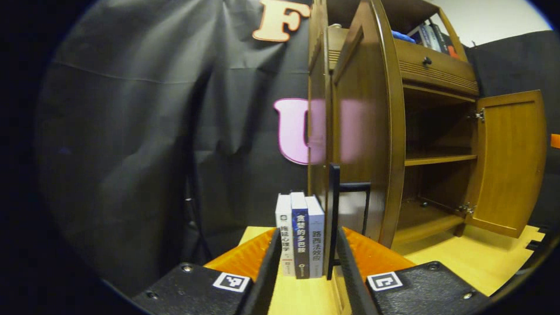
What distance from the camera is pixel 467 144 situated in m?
0.388

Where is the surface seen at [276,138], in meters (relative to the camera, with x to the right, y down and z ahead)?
(-0.013, -0.079, 0.695)

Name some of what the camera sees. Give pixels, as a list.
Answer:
- light wooden table (297, 311)

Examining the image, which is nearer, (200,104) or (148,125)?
(148,125)

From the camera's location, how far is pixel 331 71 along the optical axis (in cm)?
33.6

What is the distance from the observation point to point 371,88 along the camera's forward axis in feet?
0.541

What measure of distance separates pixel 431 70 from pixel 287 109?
0.508 meters

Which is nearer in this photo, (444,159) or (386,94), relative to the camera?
(386,94)

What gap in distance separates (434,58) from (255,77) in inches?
23.80

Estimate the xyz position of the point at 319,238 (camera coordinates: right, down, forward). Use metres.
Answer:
(0.086, 0.219, 0.398)

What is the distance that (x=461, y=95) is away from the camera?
324 millimetres

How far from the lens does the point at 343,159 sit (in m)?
0.299

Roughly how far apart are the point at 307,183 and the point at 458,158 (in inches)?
21.93

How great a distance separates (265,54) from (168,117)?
463 mm

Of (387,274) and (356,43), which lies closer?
(387,274)

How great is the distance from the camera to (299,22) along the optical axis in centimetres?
61.7

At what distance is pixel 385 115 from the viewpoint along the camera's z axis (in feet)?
0.454

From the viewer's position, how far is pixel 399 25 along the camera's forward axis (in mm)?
515
